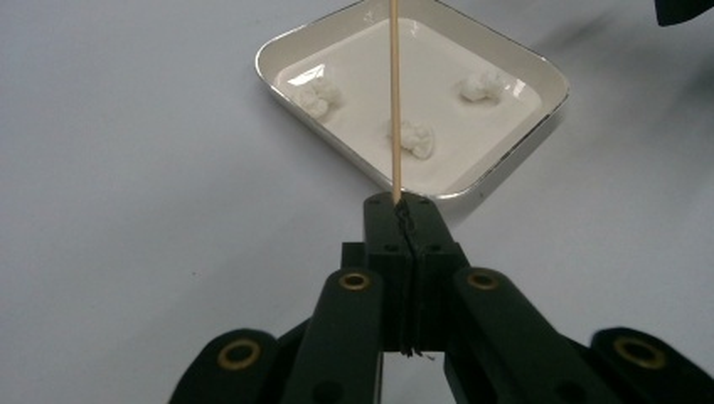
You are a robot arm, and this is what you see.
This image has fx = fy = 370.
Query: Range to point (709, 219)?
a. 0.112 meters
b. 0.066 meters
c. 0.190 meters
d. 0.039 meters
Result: c. 0.190 meters
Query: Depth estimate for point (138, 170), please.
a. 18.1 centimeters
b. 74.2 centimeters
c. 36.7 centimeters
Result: a. 18.1 centimeters
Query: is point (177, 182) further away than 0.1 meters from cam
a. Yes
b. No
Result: a. Yes
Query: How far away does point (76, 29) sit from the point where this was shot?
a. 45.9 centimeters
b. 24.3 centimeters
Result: b. 24.3 centimeters
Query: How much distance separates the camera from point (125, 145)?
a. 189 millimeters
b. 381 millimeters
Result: a. 189 millimeters
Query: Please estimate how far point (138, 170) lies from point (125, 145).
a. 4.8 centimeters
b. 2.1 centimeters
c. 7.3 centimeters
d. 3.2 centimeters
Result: b. 2.1 centimeters
